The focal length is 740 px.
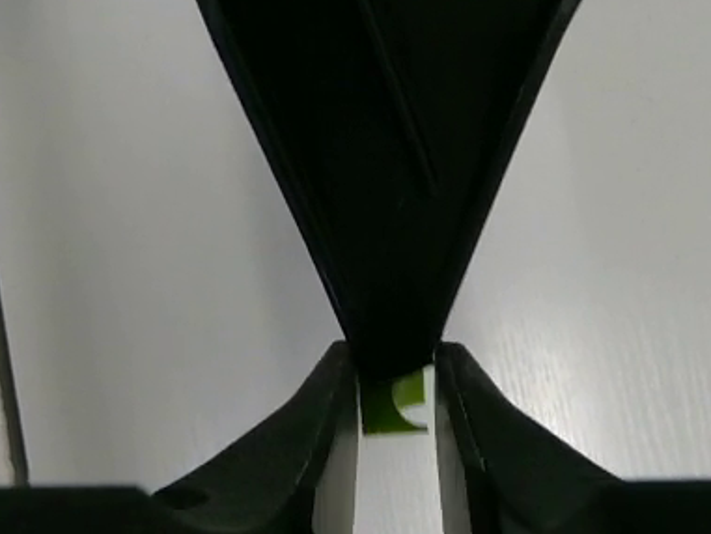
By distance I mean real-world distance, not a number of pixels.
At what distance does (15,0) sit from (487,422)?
1.175 feet

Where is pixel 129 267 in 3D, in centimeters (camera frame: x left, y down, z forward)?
(10.6, 0.0, 35.6)

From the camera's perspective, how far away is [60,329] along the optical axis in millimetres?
360

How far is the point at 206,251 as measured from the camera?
35.2 cm

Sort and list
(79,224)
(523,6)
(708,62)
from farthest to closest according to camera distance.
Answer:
(79,224)
(708,62)
(523,6)

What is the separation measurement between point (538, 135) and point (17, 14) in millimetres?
259

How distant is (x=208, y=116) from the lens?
35.3cm

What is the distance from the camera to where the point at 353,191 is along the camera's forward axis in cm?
12.3

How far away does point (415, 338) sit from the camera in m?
0.13

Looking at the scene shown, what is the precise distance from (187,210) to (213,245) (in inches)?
0.83

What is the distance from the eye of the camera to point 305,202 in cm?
12.4

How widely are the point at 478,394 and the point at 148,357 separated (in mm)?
271

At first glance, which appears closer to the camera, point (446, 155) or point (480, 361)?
point (446, 155)

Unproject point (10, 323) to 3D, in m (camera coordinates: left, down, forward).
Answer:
(0.165, 0.027, 0.363)

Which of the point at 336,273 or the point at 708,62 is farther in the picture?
the point at 708,62

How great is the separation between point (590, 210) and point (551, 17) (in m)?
0.23

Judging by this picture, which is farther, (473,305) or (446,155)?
(473,305)

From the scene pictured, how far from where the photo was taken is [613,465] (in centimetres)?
32.7

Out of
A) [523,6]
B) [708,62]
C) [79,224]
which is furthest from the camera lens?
[79,224]

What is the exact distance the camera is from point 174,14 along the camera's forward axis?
356 mm

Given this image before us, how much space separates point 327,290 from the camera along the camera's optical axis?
0.13 meters

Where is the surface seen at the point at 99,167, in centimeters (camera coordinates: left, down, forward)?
(12.2, -4.8, 35.9)

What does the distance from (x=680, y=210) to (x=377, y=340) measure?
0.24 meters
